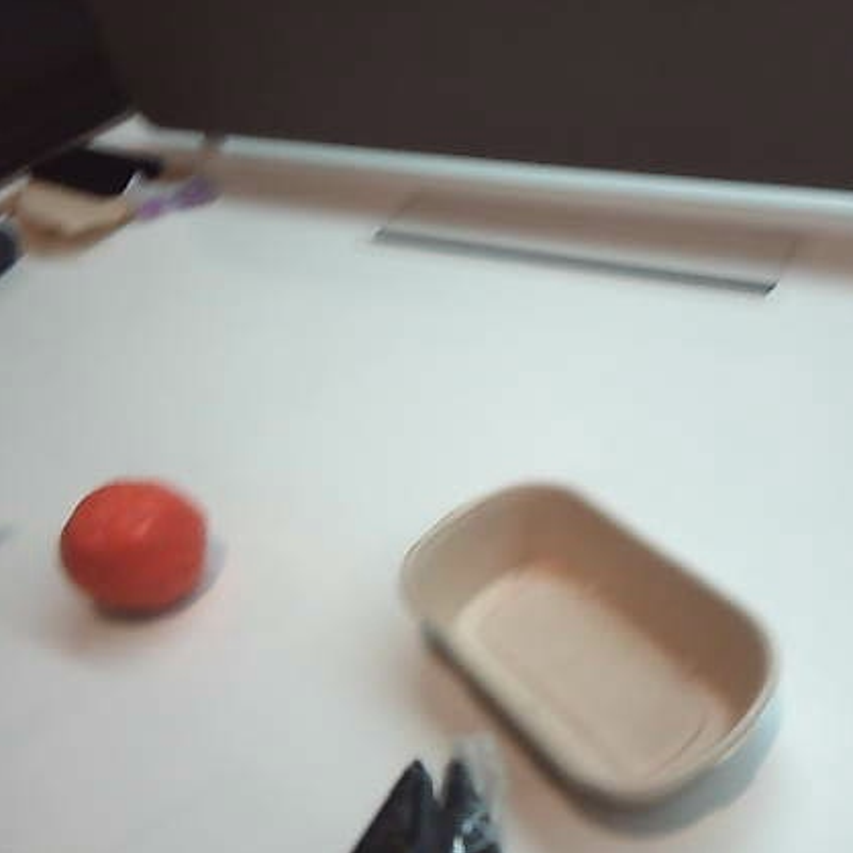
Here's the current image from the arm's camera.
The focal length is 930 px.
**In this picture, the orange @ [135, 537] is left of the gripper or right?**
Left.

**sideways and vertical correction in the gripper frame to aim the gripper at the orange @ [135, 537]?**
Left 0.207 meters, then down 0.230 meters.

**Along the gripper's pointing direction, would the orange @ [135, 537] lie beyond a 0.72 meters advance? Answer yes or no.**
No.

